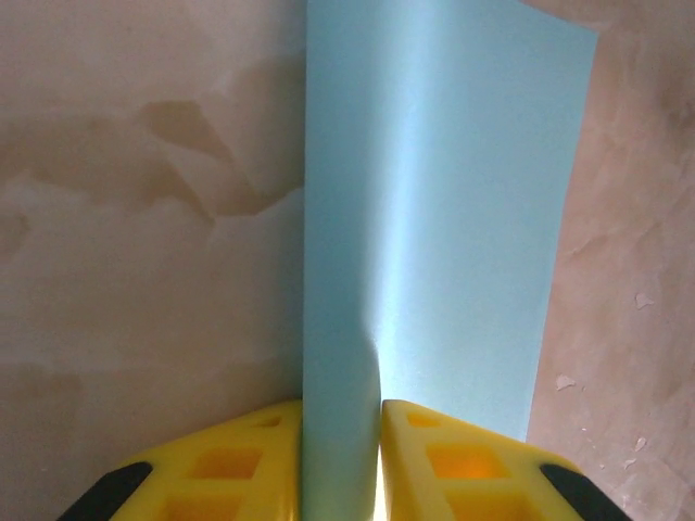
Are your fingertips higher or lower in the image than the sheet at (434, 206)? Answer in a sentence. In the image, the fingertips appear lower than the sheet at (434, 206).
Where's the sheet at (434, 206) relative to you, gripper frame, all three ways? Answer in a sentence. The fingertips will meet the sheet at (434, 206) after a gripper-frame move of 2.1 cm to the right, 4.1 cm up and 2.5 cm forward.
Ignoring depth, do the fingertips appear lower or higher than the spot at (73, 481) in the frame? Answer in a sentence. The fingertips are higher in the frame.
